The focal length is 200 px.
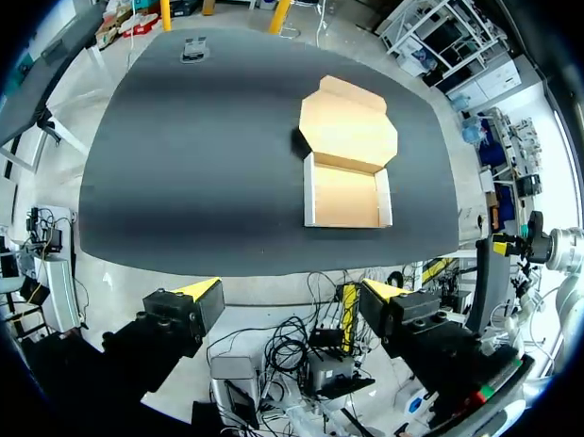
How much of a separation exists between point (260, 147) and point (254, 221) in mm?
150

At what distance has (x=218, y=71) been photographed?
0.365 m

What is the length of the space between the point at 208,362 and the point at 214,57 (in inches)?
54.97

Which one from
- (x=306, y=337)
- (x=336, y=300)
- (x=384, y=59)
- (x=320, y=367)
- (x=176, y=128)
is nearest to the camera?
(x=176, y=128)

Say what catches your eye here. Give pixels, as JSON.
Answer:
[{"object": "small grey metal phone stand", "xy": [194, 51]}]

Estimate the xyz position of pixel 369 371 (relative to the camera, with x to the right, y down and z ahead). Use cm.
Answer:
(67.8, 136.5, 127.4)

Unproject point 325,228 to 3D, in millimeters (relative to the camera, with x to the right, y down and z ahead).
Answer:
(67, 20, 400)

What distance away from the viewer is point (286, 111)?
1.335 ft

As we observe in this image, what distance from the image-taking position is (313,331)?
1.025 m

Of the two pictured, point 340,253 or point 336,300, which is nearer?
point 340,253

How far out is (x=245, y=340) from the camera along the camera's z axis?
35.99 inches

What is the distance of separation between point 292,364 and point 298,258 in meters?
0.983

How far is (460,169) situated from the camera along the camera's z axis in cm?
215.1

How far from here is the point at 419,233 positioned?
0.500m

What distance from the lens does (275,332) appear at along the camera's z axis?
96.3 centimetres

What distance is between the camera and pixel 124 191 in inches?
11.05

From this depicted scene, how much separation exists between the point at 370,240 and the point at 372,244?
11 millimetres

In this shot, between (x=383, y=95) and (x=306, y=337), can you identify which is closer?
(x=383, y=95)
